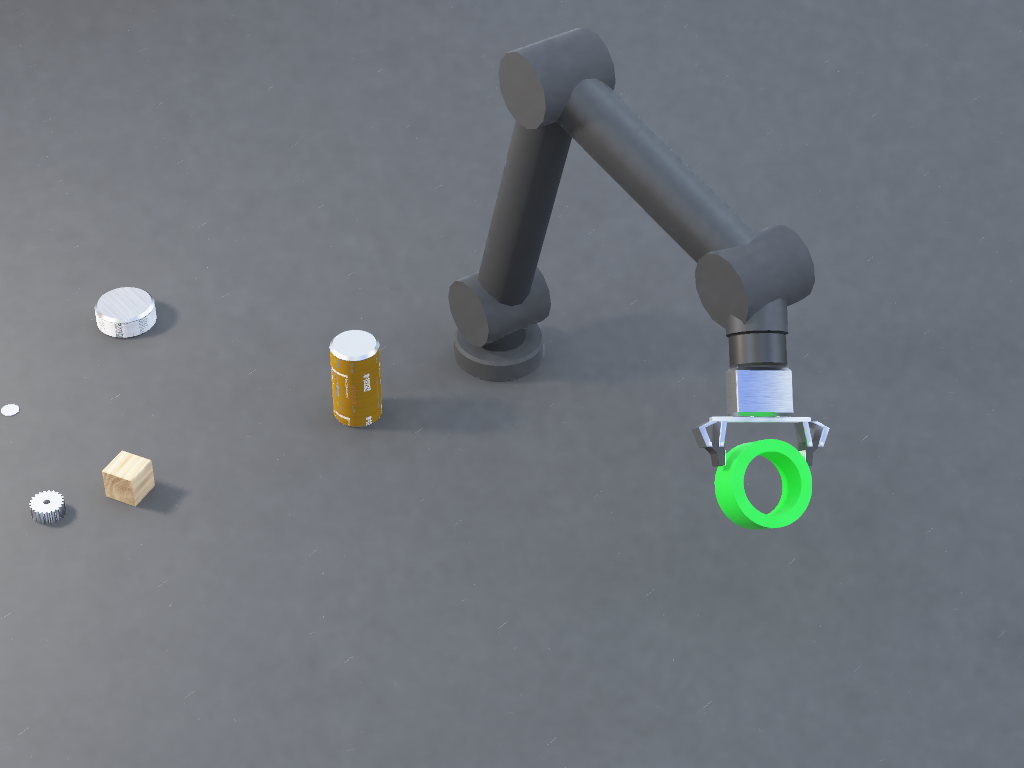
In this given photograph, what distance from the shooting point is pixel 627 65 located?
3.431 metres

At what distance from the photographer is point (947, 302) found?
9.499 ft

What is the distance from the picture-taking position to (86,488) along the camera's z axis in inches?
100.80

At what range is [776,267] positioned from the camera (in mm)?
2319

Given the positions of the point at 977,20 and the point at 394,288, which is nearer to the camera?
the point at 394,288

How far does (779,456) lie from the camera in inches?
91.96

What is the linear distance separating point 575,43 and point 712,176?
32.63 inches

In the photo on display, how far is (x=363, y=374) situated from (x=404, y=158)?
687 millimetres

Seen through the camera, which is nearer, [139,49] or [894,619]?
[894,619]

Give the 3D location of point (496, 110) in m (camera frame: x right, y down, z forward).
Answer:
(-0.026, -0.461, 3.309)

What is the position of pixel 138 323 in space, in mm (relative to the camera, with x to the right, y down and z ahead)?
(-533, -86, 2798)

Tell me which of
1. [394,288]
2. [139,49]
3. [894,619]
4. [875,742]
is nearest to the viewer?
[875,742]

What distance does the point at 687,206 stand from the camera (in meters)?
2.336

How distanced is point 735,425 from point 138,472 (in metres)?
0.800

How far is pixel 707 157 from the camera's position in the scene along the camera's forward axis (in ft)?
10.499

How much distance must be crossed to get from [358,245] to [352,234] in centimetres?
3.1

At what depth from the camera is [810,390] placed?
2.732 meters
